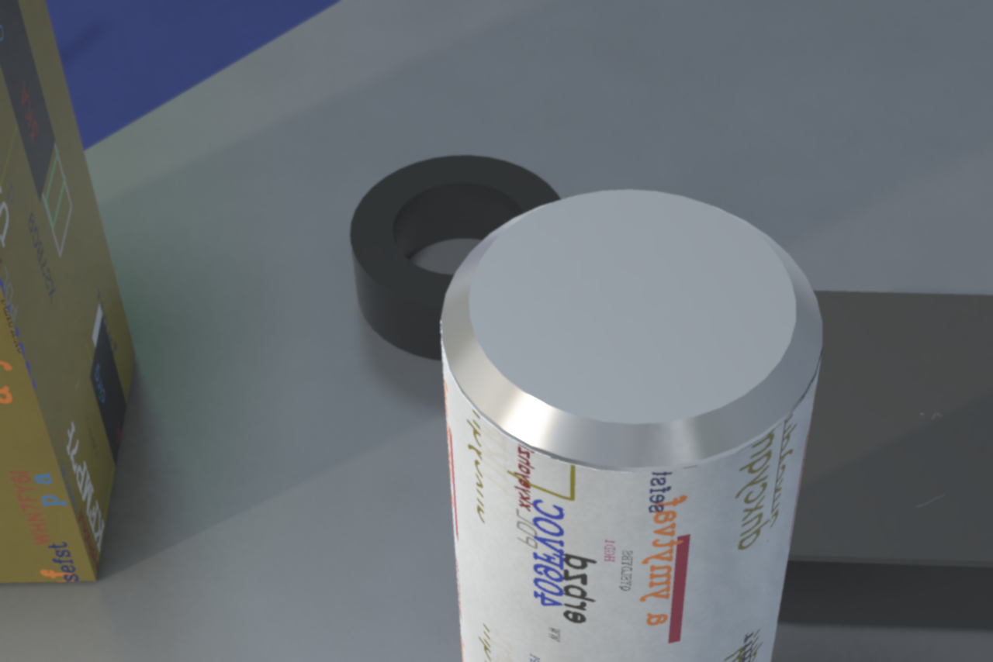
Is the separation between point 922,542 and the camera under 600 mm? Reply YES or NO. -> YES
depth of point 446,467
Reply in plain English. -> From the lens, point 446,467 is about 395 mm away.
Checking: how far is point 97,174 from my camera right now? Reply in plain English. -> From where the picture was taken, point 97,174 is about 465 mm away.
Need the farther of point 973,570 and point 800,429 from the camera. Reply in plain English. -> Comparing point 800,429 and point 973,570, the more distant object is point 973,570.
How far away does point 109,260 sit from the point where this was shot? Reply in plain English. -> The distance between the lens and point 109,260 is 395 mm.
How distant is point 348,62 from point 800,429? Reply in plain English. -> The 3D distance between point 800,429 and point 348,62 comes to 282 mm.
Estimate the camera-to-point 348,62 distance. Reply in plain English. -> Point 348,62 is at a depth of 496 mm.
